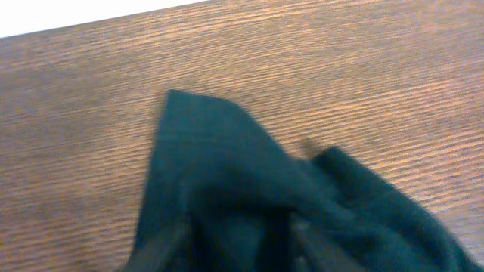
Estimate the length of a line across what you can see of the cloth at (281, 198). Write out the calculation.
Real size ≈ 12.2 cm
Opposite edges: (149, 172), (446, 231)
Apparent size = √((446 - 149)² + (231 - 172)²) = 303 px
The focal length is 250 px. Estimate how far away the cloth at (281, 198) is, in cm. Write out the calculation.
Distance from the camera = focal length × real size / apparent size = 250 × 12.2 / 303 = 10.1 cm
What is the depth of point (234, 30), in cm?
14.0
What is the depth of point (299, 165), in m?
0.106
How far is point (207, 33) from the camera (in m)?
0.140
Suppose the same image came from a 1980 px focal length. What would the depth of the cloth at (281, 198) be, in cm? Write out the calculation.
Distance from the camera = focal length × real size / apparent size = 1980 × 12.2 / 303 = 79.7 cm
